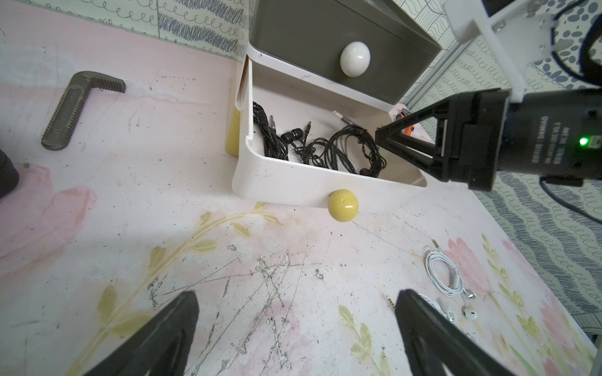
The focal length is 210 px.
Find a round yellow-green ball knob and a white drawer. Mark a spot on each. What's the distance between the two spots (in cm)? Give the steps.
Round yellow-green ball knob: at (343, 205), depth ≈ 19.0 cm
White drawer: at (289, 182), depth ≈ 17.8 cm
Gap in the image plane ≈ 5.2 cm
Depth gap = 19.0 - 17.8 = 1.2 cm
Straight-line distance = √(gap in the image plane² + depth gap²) = √(5.2² + 1.2²) = 5.3 cm
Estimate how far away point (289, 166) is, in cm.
16.2
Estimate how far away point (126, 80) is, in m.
0.31
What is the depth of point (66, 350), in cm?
15.2
